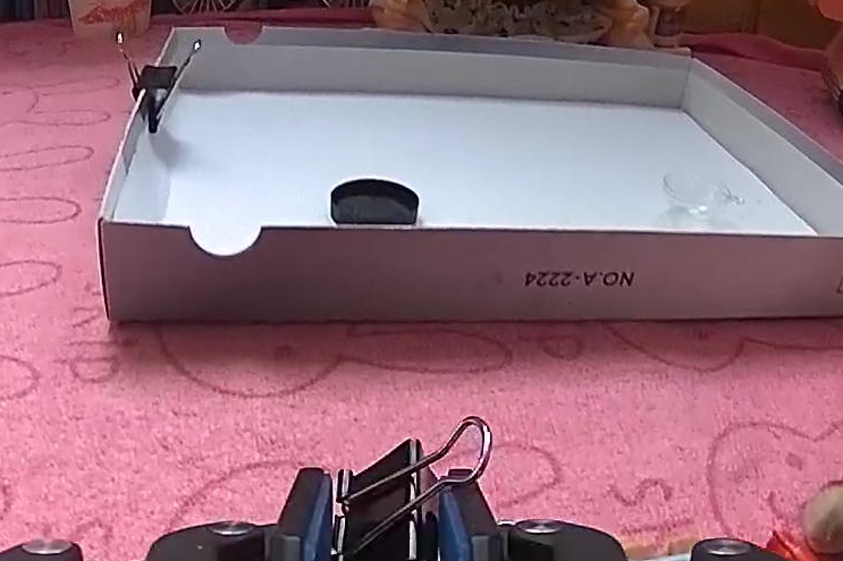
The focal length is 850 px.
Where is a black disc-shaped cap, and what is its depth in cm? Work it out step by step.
Pixel: (376, 202)
Endpoints: (330, 202), (419, 202)
Span in the image = 419 − 330 = 89 px
Real span ≈ 3.5 cm
Distance from the camera = focal length × real span / span in the image = 850 × 3.5 / 89 = 33.4 cm
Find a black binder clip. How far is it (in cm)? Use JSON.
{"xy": [388, 543], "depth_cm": 14.6}
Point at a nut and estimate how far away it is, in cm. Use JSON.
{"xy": [836, 512], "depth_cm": 19.4}
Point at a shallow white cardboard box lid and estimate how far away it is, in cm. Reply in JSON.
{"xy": [508, 279], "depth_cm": 26.6}
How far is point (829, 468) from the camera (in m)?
0.228
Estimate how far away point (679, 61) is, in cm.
47.8
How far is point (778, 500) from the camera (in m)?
0.216
